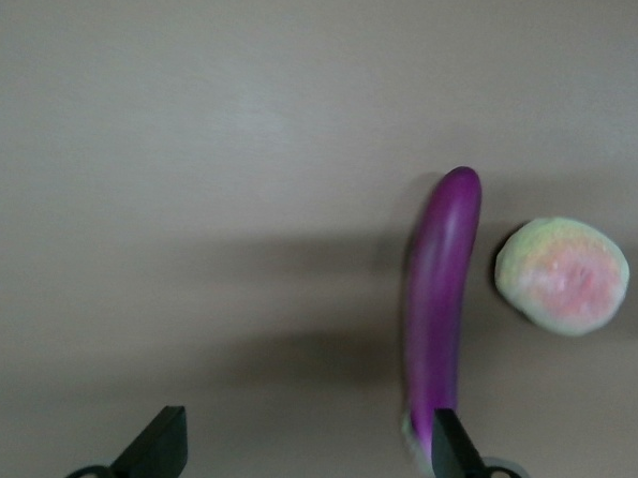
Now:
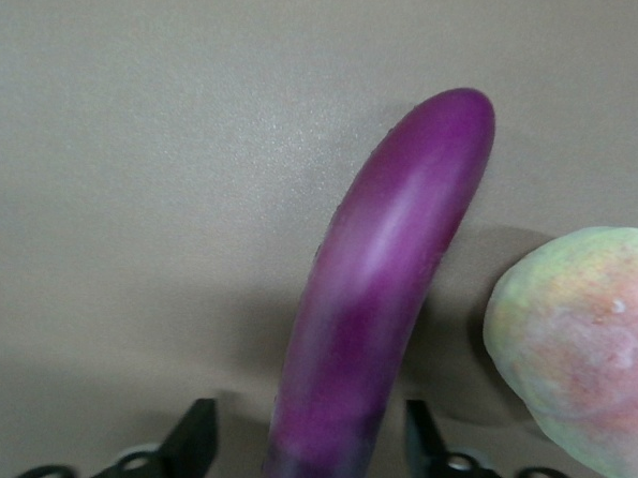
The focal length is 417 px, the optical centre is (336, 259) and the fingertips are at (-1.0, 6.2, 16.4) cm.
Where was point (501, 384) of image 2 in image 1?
[510, 308]
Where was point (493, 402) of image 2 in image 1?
[507, 316]
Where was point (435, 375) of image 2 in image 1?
[475, 311]
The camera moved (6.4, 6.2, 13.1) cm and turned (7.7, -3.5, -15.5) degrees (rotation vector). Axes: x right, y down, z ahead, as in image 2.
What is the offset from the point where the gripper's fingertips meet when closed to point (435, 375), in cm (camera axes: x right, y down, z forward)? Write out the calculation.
In image 1: (475, 311)
Lens distortion: small
With the camera's turn undone = (475, 311) rotated by (-7.7, 3.5, 15.5) degrees = (481, 412)
Shift in x = 481 - 435 = 46 px
Pixels from centre = 481 - 336 = 145 px
Depth = (focal length * move right - pixels from centre * move ahead) / shift = (417 * 6.4 - 145 * 13.1) / 46 = (2668.8 - 1899.5) / 46 = 769.3 / 46 = 16.7 cm
Right of the camera = (x - centre x) * depth / focal length = (435 - 336) * 16.7 / 417 = 4.0 cm
Down from the camera = (y - centre y) * depth / focal length = (375 - 259) * 16.7 / 417 = 4.6 cm
From the fingertips = (right, down, depth) - fingertips = (4.0, 4.6, 16.7) - (-1.0, 6.2, 16.4) = (5.0, -1.6, 0.3) cm
Between the fingers? no
